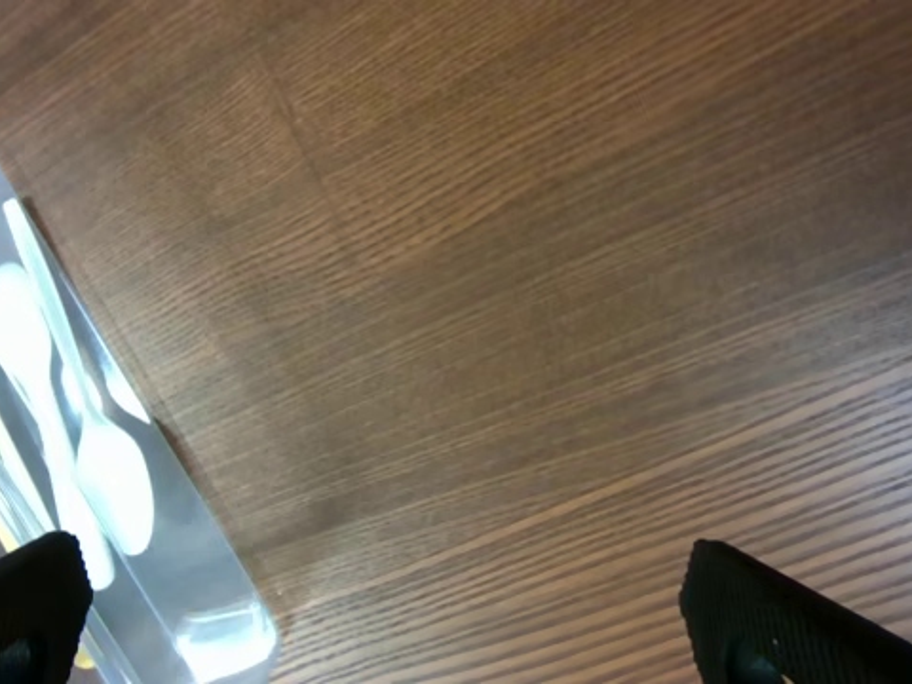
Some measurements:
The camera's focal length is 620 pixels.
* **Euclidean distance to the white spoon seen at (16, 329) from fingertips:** 10.1 inches
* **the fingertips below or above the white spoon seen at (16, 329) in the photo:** below
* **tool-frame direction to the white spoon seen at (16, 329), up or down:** down
